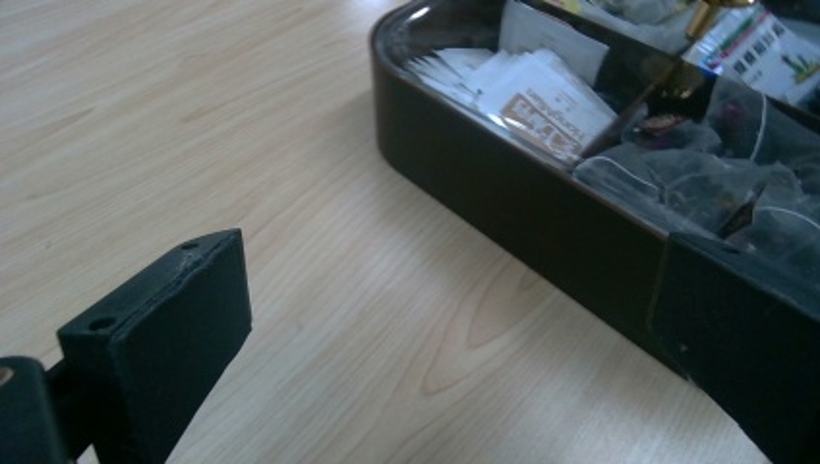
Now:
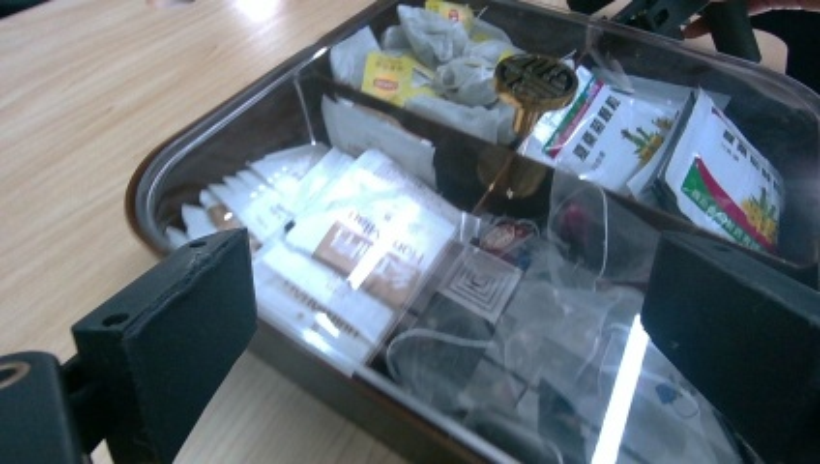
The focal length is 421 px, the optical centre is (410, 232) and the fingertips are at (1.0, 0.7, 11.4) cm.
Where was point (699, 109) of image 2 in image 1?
out of view
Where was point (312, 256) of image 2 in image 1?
[499, 115]
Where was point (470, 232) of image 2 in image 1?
[630, 118]
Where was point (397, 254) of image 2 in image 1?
[563, 129]
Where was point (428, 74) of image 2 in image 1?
out of view
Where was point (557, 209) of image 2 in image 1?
[716, 106]
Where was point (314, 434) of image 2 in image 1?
[479, 255]
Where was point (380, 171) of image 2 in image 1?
[551, 65]
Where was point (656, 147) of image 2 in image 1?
[811, 74]
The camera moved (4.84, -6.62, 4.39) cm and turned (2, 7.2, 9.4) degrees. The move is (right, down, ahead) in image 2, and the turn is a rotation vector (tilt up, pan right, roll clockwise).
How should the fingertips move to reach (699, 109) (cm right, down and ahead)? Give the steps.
Same point in image 1: out of view, so can't triangulate
Estimated depth ≈ 20.2 cm
Right of the camera ≈ 14.0 cm
Down from the camera ≈ -6.0 cm
Offset = (right, down, depth) - fingertips = (14.0, -6.0, 20.2) - (1.0, 0.7, 11.4) = (13.0, -6.7, 8.8) cm
Between the fingers? no
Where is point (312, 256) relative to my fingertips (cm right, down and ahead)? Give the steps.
Same point in image 1: (499, 115)
Lens distortion: small
Corrected for the turn = (499, 115) rotated by (-2, -7.2, -9.4) degrees = (426, 124)
Disparity in y = 124 - 256 = -132 px
Pixels from centre = 124 - 232 = -108 px
Depth = (focal length * move down - pixels from centre * move ahead) / disparity = (421 * (-6.62) - (-108) * 4.39) / (-132) = (-2787.02 - (-474.12)) / (-132) = -2312.9 / (-132) = 17.5 cm
Right of the camera = (x - centre x) * depth / focal length = (312 - 410) * 17.5 / 421 = -4.1 cm
Down from the camera = (y - centre y) * depth / focal length = (256 - 232) * 17.5 / 421 = 1.0 cm
Offset = (right, down, depth) - fingertips = (-4.1, 1.0, 17.5) - (1.0, 0.7, 11.4) = (-5.1, 0.3, 6.1) cm
Between the fingers? no
